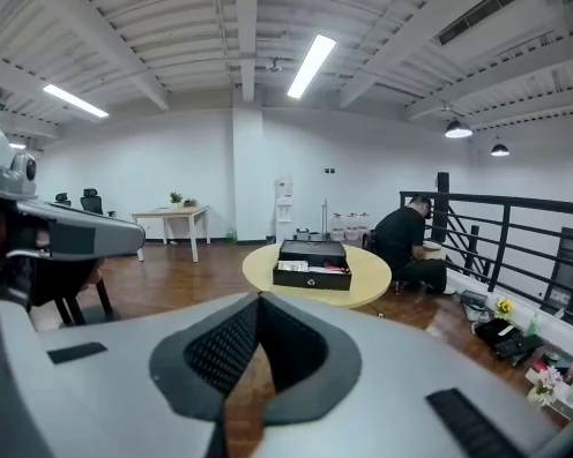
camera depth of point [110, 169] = 2.4 m.
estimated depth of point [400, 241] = 1.5 m.
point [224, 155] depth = 2.9 m.
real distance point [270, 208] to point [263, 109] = 1.9 m.
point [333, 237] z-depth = 3.4 m.
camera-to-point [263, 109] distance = 2.8 m.
